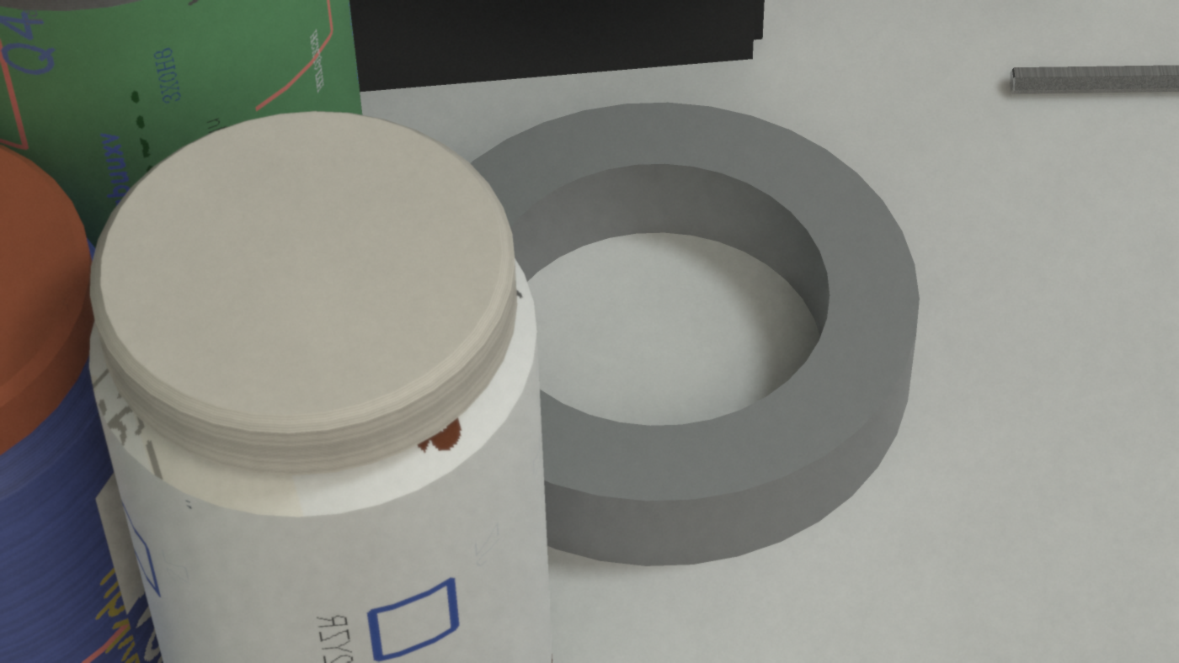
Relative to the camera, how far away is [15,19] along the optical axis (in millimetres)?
466

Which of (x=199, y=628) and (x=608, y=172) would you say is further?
(x=608, y=172)

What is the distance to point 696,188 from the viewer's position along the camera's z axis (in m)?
0.621

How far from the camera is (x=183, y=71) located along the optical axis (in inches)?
18.92

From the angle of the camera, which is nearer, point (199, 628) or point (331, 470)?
point (331, 470)

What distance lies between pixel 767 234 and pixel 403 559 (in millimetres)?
205

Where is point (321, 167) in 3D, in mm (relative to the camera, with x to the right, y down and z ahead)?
(-44, -27, 443)

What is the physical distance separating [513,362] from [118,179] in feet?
0.330

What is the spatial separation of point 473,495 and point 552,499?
126mm

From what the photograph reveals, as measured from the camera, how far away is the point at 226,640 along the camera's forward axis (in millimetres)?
458

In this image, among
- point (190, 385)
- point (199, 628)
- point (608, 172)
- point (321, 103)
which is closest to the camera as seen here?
point (190, 385)

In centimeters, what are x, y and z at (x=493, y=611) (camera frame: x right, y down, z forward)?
(-1.7, 4.9, 46.8)

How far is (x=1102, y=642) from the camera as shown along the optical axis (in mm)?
561

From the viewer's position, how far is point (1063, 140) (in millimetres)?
652

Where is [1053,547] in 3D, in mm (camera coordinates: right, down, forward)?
(100, 47, 576)

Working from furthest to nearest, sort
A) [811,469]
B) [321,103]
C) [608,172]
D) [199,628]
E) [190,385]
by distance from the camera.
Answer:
1. [608,172]
2. [811,469]
3. [321,103]
4. [199,628]
5. [190,385]

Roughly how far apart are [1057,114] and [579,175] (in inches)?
4.97

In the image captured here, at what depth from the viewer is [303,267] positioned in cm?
42.9

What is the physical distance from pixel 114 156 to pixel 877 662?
0.627 ft

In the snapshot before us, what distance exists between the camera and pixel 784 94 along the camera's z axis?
26.12 inches

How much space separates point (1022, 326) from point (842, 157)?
0.216ft

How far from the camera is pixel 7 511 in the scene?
0.461m

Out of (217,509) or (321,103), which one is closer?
(217,509)
